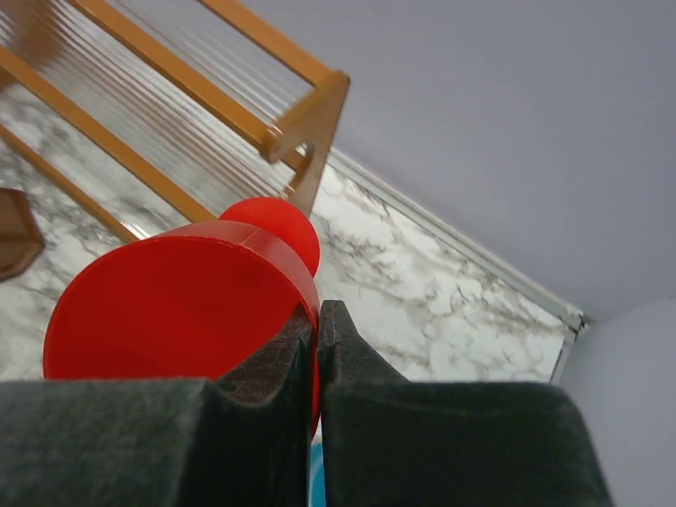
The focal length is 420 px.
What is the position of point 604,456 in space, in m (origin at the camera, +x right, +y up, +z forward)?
(0.321, -0.244, 0.498)

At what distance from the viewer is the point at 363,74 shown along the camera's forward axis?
1.840 feet

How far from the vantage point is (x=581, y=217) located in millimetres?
542

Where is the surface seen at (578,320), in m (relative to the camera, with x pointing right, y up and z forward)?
(0.389, -0.106, 0.674)

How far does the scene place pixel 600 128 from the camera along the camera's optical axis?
1.457 feet

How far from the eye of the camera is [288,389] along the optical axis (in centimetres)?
7.3

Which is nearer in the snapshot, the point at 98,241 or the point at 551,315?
the point at 98,241

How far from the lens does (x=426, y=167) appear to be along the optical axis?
0.63 m

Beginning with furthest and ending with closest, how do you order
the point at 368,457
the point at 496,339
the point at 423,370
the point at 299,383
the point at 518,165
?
the point at 496,339, the point at 423,370, the point at 518,165, the point at 299,383, the point at 368,457

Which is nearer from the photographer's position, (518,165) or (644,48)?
(644,48)

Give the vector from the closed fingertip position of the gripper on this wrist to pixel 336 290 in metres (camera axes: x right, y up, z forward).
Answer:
(0.002, -0.033, 0.450)

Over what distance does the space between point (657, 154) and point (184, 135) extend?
619mm

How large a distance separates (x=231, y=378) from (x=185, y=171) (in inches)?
23.60

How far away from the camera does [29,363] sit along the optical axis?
484 mm

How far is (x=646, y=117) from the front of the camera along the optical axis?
0.41 metres

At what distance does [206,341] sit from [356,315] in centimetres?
43.5

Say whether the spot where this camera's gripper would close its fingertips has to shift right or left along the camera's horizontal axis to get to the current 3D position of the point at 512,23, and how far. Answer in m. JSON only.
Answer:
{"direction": "right", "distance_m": 0.181}

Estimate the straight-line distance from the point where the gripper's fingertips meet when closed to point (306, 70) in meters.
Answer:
0.28

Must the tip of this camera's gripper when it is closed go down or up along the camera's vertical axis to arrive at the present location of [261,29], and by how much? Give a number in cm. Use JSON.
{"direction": "up", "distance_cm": 21.8}

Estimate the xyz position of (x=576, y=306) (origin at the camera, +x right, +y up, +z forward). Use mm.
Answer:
(386, -84, 675)

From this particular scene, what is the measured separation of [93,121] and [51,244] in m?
0.20

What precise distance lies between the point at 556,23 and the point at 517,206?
0.823 feet

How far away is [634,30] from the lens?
0.36m

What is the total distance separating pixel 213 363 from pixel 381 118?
0.51 meters

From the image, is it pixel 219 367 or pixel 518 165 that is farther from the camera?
pixel 518 165

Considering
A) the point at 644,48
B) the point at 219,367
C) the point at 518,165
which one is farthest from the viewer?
the point at 518,165

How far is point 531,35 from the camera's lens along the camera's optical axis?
0.41 metres
